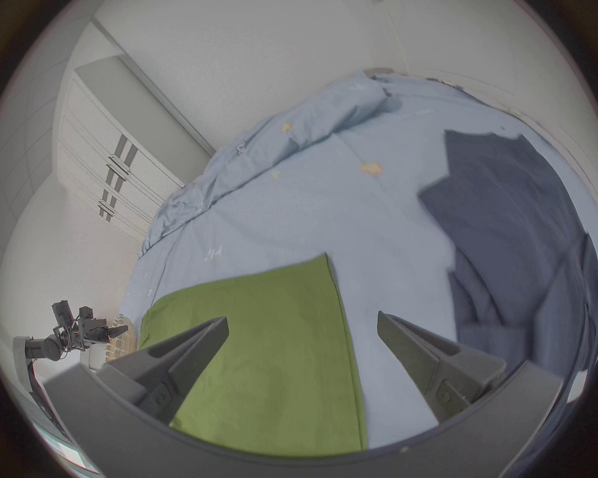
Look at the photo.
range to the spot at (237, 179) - 0.43 m
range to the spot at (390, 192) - 0.18 m
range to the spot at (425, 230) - 0.14 m
